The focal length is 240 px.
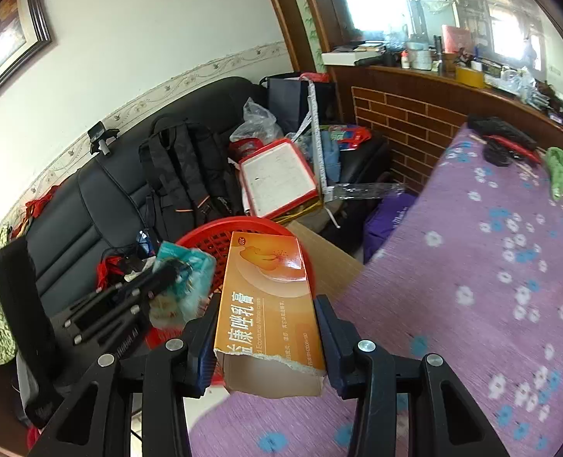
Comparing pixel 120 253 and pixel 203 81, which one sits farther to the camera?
pixel 203 81

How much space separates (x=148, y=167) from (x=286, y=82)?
665mm

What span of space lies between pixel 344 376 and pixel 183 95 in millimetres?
1320

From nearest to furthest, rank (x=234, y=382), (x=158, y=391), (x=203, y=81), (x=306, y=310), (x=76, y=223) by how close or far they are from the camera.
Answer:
(x=158, y=391) → (x=234, y=382) → (x=306, y=310) → (x=76, y=223) → (x=203, y=81)

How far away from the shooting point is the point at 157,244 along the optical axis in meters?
0.785

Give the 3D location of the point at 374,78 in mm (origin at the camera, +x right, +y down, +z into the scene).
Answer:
(391, -618, 781)

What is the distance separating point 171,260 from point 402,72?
0.931 metres

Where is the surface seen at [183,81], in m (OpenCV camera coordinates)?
(-0.502, -0.785, 1.002)

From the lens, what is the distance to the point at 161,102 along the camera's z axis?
981 millimetres

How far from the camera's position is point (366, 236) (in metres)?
0.922

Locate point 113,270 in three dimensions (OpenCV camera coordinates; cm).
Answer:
(-71.0, 17.5, 81.6)

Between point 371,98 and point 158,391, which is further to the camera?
point 371,98

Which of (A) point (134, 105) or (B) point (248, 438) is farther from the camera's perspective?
(A) point (134, 105)

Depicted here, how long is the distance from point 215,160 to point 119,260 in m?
0.568

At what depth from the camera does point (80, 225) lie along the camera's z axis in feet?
2.453

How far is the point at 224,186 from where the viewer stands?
766 millimetres

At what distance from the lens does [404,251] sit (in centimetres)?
25.5

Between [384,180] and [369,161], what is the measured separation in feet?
0.521

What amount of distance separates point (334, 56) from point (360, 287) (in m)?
1.016

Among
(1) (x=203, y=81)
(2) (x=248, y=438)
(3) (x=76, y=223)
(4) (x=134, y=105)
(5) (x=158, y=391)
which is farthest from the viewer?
(1) (x=203, y=81)

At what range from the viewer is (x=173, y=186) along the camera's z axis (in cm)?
73.2

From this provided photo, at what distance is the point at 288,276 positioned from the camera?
126mm

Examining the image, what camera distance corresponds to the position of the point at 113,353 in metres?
0.100
